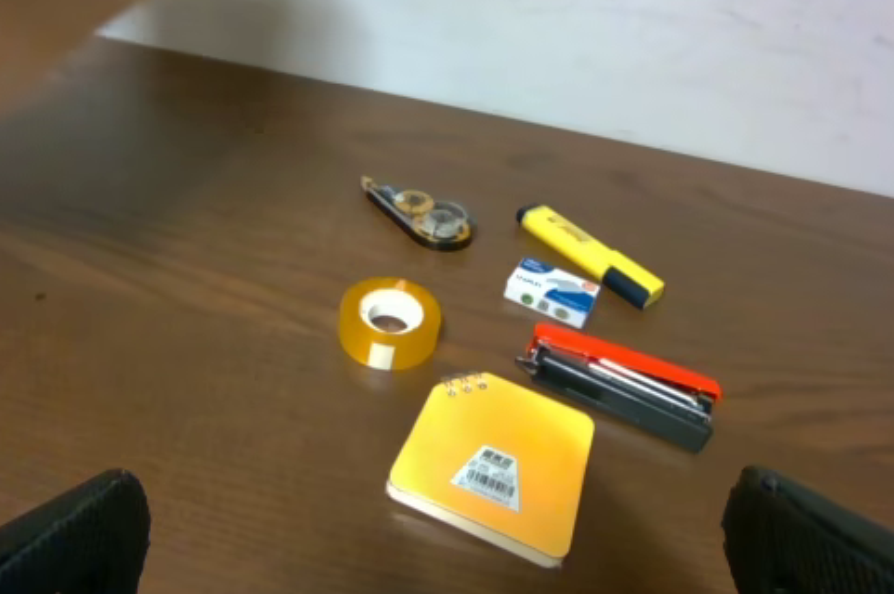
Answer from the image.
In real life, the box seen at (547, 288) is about 2.1 inches long.
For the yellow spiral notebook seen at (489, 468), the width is 3.1 inches.
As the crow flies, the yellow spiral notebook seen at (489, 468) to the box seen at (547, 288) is 5.4 inches.
